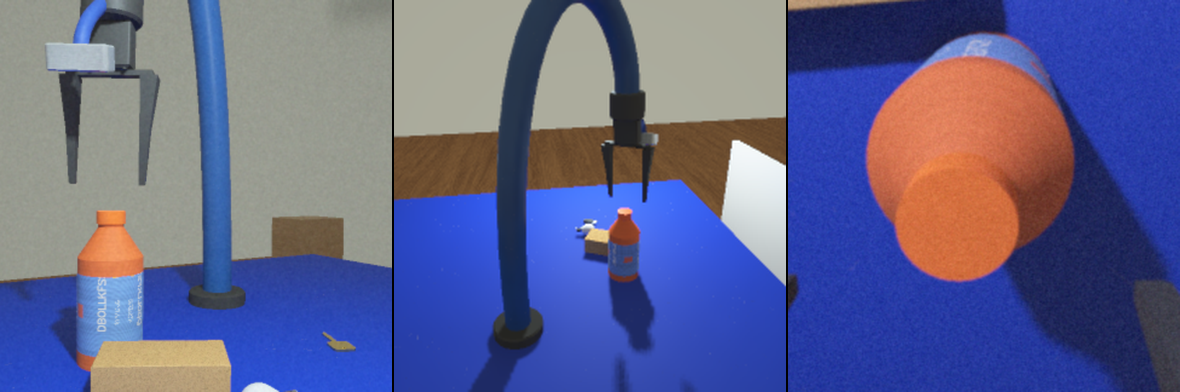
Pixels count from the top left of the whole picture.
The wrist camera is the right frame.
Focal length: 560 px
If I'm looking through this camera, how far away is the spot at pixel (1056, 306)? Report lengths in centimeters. 32.5 cm
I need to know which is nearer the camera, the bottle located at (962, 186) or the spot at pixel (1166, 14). the bottle located at (962, 186)
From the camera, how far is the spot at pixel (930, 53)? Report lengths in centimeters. 27.5 cm
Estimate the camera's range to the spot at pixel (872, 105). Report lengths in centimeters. 28.7 cm
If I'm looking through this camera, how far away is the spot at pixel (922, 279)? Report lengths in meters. 0.322 m
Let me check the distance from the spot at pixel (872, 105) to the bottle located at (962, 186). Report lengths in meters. 0.167 m
